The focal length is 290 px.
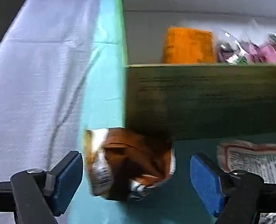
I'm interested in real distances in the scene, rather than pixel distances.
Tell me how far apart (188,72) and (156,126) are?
0.163 feet

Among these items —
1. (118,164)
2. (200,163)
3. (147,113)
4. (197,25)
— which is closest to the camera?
(200,163)

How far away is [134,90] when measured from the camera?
178 millimetres

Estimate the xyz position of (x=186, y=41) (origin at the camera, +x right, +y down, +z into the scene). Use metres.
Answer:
(0.040, -0.059, 0.241)

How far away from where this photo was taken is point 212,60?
23.2 cm

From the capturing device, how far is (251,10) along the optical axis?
0.365 meters

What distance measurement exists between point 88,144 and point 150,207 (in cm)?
5.5

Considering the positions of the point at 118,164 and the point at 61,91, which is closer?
the point at 118,164

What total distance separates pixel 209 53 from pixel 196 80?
0.068 m

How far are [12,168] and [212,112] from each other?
0.144m

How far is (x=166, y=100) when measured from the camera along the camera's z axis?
18.7 cm

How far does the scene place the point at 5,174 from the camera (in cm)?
18.6

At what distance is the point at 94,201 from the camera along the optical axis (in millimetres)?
179

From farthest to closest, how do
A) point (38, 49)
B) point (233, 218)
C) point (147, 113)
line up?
point (38, 49) > point (147, 113) > point (233, 218)

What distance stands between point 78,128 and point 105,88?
0.163ft

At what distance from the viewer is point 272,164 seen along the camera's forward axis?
7.05 inches

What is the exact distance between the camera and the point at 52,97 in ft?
0.794

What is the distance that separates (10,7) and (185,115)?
57.3cm

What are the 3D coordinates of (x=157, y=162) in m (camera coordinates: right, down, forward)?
(0.011, 0.030, 0.174)

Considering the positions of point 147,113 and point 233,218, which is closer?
point 233,218

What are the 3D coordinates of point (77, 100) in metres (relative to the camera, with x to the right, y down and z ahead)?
(-0.050, -0.009, 0.242)

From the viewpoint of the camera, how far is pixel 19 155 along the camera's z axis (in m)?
0.199

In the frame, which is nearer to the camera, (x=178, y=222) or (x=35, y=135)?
(x=178, y=222)
